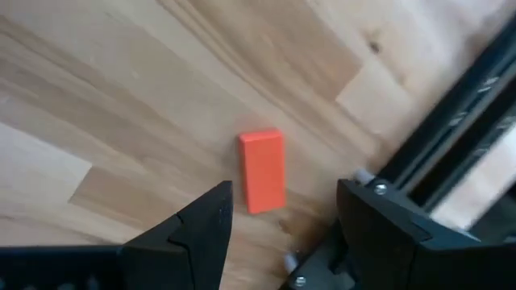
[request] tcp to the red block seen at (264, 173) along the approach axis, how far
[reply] 78 millimetres
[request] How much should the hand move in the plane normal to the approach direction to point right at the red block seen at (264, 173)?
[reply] 9 millimetres left and 31 millimetres down
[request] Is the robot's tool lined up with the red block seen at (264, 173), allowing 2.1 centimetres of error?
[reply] no
